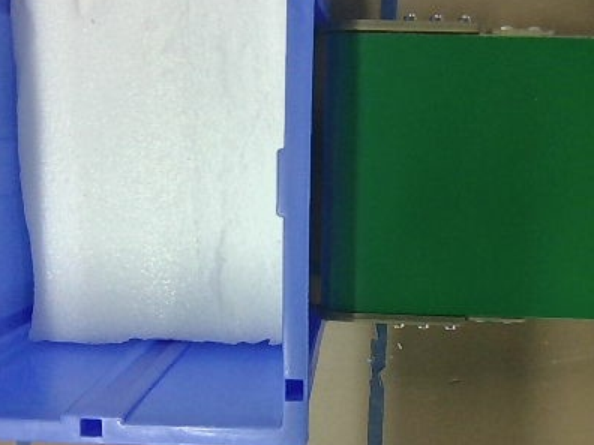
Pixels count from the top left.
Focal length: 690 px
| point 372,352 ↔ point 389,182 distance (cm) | 14 |
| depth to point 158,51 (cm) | 41 |
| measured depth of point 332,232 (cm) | 37 |
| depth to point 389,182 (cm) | 36 |
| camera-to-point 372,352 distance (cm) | 45 |
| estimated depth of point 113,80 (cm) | 41 |
